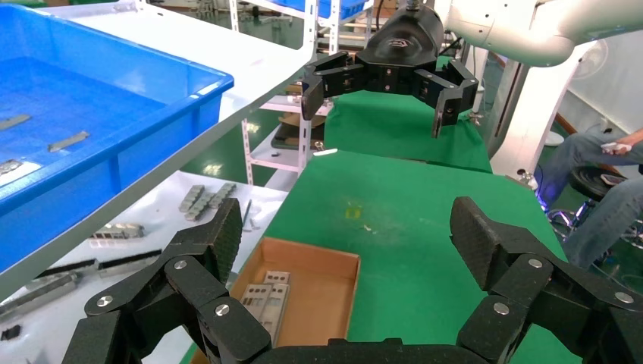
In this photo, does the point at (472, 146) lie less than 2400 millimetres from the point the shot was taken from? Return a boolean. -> True
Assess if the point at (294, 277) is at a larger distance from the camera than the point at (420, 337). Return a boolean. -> True
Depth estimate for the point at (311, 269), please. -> 596 millimetres
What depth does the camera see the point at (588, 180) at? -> 1669 millimetres
